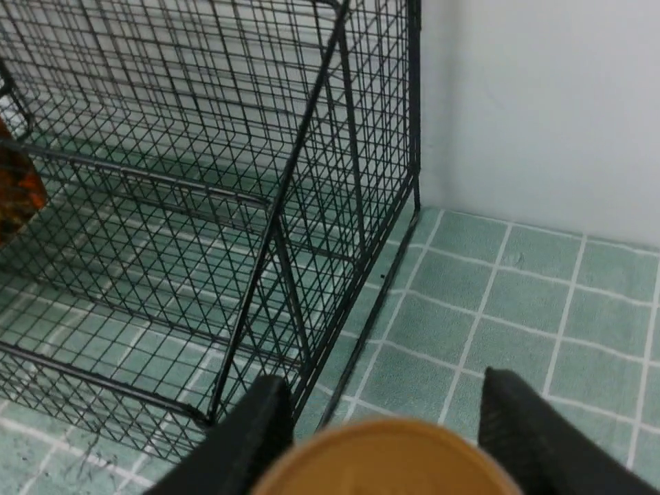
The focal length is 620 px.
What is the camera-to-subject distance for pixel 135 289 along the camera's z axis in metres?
0.423

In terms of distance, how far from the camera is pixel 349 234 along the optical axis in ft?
1.404

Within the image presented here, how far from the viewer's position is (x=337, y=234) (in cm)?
43.6

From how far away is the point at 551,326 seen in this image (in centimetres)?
35.8

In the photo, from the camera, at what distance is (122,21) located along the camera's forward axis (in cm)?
42.7

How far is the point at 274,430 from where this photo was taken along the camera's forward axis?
99mm

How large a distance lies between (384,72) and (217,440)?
312 millimetres

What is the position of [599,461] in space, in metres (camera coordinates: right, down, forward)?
(0.035, 0.028, 0.080)

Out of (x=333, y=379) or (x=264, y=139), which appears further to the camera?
(x=264, y=139)

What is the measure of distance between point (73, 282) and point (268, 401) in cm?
37.1

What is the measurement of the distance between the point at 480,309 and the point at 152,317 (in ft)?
0.670

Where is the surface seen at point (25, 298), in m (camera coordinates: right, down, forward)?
(-0.204, 0.035, 0.433)

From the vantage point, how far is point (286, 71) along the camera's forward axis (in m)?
0.430

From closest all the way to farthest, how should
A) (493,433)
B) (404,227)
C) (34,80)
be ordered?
1. (493,433)
2. (404,227)
3. (34,80)

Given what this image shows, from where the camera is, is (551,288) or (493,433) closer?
(493,433)

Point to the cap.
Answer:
(386, 461)

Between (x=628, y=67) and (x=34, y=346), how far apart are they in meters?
0.386

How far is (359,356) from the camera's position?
366 millimetres
